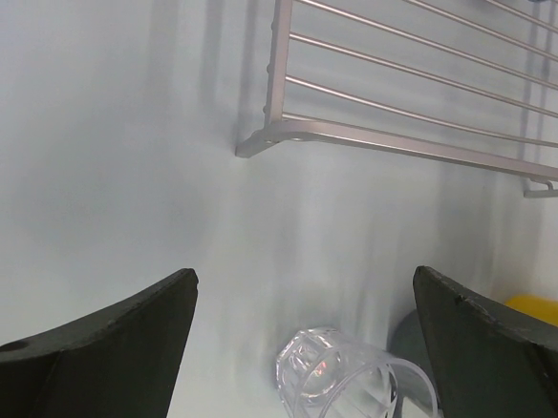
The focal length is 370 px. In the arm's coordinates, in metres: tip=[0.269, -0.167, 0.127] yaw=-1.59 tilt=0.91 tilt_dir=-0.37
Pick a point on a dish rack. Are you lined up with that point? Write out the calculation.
Dish rack: at (283, 126)
Where the gripper would land if lowered vertically: (234, 250)
Error right in the image ≈ 0.005 m
Error up in the image ≈ 0.068 m
Image right, in the arm's axes = (cos(yaw), sin(yaw)) = (cos(-1.59), sin(-1.59)) = (-0.019, -1.000)
Image up, in the arm's axes = (-sin(yaw), cos(yaw)) = (1.000, -0.019)
Move = error right * image right + error up * image up = 0.005 * (-0.019, -1.000) + 0.068 * (1.000, -0.019) = (0.068, -0.006) m
Target = tip + move = (0.269, -0.167) + (0.068, -0.006) = (0.337, -0.173) m
Distance to move = sqrt(0.068^2 + (-0.006)^2) = 0.068 m
Lined up (within 0.02 m)? 0.068 >= 0.02, so no
